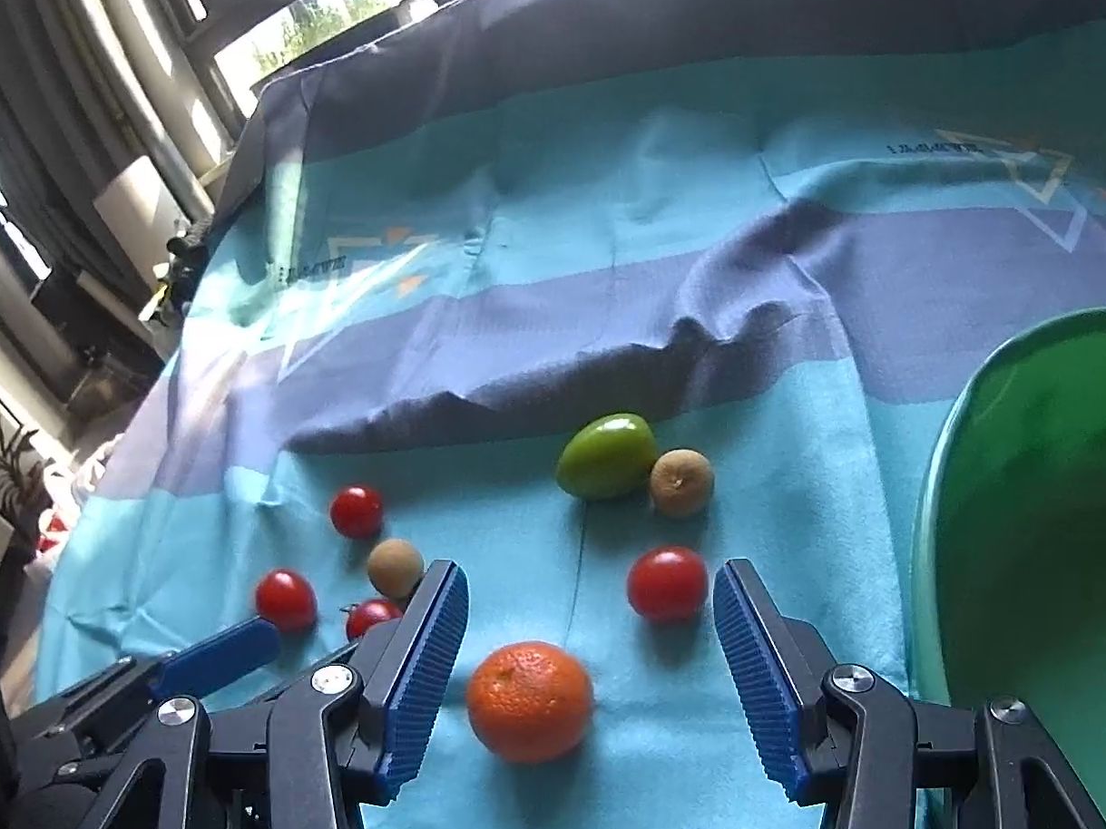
Input: The gripper's maximum opening is 1.3 cm. Is the pale tan round fruit at (682, 478) too wide to go between the fingers?
Output: yes
Input: What camera-frame translation would place the green fruit at (611, 453) exactly where the pale tan round fruit at (682, 478) is (left/right, up/down, forward/back)? (Unit: cm)
Output: right: 2.7 cm; down: 0.9 cm; back: 1.5 cm
Input: Is the green fruit at (611, 453) narrow enough to fit between fingers with a 5.1 cm opening?
Output: yes
